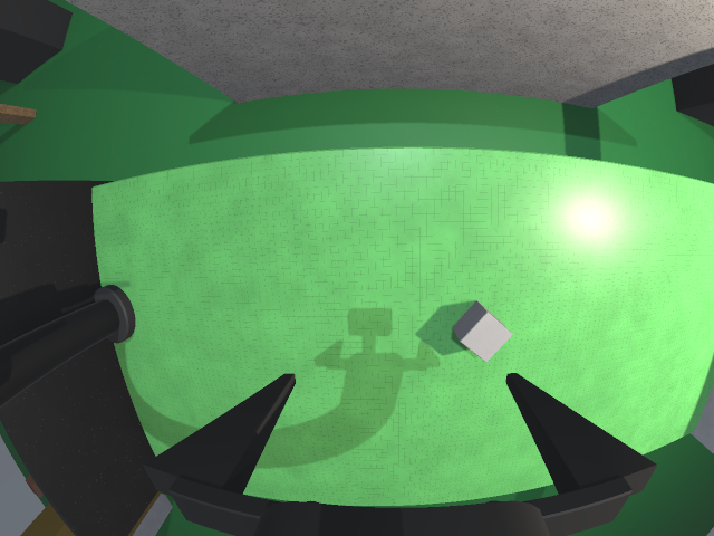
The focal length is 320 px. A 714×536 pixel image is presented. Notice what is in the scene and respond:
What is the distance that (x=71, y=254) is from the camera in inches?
13.72

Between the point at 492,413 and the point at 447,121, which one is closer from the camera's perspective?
the point at 492,413

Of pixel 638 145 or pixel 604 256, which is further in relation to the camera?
pixel 638 145

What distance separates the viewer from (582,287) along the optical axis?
351mm

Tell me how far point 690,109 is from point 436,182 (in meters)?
1.41

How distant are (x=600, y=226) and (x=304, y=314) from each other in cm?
39.7

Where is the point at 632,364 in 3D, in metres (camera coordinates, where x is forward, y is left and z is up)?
(0.365, -0.431, -0.155)

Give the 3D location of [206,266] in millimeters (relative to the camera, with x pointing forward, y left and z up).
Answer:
(386, 193, 2)

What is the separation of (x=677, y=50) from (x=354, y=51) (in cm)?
73.8

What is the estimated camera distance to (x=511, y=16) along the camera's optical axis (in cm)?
41.9

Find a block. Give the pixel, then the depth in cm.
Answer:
(481,332), 32.8 cm

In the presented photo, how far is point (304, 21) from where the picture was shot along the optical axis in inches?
19.17

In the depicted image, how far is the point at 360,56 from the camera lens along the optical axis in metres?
0.66

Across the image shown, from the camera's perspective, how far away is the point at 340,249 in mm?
368

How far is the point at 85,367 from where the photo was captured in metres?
0.36

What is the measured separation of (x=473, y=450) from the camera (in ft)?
1.35

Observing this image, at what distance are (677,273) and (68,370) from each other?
3.051 feet
